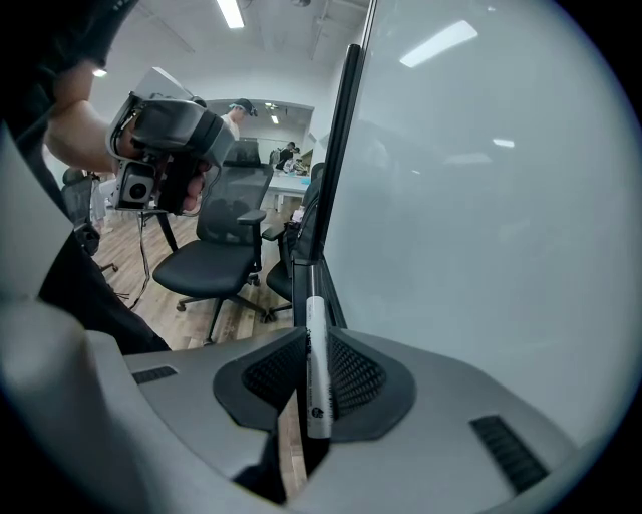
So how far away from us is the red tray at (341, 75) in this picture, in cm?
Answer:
No red tray in view, so I can't say.
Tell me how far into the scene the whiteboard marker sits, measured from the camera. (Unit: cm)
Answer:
around 10 centimeters
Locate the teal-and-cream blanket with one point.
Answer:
I'd need a view that shows the teal-and-cream blanket, and this one doesn't.
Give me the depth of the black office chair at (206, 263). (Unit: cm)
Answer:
around 70 centimeters
